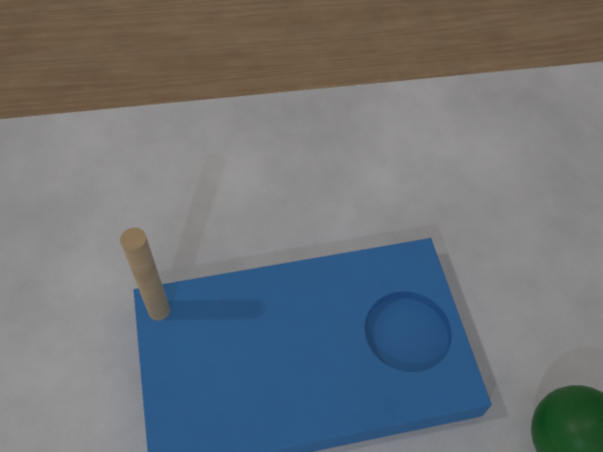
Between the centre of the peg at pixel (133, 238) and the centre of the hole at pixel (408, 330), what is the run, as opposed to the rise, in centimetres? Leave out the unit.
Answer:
11.7
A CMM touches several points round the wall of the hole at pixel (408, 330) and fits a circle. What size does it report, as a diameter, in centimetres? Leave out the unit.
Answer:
4.1
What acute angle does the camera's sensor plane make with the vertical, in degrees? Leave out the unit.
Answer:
58
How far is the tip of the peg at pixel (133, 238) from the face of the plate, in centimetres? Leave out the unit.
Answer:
6.5
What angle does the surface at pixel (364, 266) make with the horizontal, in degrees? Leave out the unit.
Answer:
0
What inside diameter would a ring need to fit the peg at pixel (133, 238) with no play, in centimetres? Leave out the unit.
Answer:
1.0
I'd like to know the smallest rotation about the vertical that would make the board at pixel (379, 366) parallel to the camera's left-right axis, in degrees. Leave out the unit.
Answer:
12
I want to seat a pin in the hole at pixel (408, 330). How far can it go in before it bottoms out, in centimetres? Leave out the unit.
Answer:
0.7
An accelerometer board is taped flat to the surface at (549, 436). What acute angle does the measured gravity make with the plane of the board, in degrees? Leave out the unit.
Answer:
27
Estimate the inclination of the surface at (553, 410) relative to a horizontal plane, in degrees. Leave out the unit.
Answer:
52
